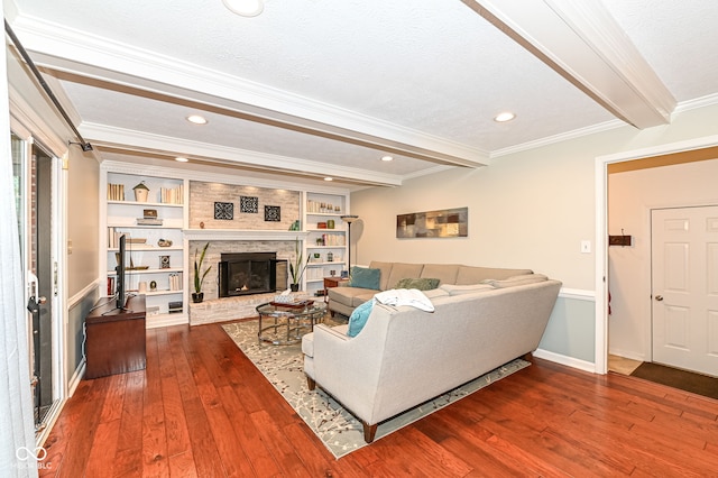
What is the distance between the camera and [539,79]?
226cm

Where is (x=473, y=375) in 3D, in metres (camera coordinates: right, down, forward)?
(0.99, 1.17, 2.75)

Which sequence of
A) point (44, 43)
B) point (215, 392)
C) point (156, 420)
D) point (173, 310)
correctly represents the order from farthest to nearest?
1. point (173, 310)
2. point (215, 392)
3. point (156, 420)
4. point (44, 43)

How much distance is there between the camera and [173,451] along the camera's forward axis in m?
2.03

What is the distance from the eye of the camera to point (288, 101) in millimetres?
2496

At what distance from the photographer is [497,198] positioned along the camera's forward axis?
13.5 feet

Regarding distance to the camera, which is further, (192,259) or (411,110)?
(192,259)

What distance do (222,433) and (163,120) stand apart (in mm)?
2708

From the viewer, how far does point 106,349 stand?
3150mm

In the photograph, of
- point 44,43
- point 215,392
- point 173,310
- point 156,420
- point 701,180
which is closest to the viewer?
point 44,43

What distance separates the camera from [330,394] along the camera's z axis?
8.13 feet

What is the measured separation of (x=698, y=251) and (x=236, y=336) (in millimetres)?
5677

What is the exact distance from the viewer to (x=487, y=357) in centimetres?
280

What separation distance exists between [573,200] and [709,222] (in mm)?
1609

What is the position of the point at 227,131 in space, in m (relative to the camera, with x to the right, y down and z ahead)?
(-1.37, -1.11, 3.32)

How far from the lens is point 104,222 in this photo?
4.41 meters

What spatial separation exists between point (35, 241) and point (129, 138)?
1352mm

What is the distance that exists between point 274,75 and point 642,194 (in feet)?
14.9

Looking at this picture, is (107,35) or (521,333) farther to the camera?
(521,333)

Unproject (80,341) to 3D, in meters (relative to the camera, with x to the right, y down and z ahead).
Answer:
(-2.80, 1.03, 3.22)

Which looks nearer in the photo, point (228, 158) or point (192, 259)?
point (228, 158)

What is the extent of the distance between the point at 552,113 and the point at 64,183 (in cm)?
424

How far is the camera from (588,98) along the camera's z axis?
101 inches
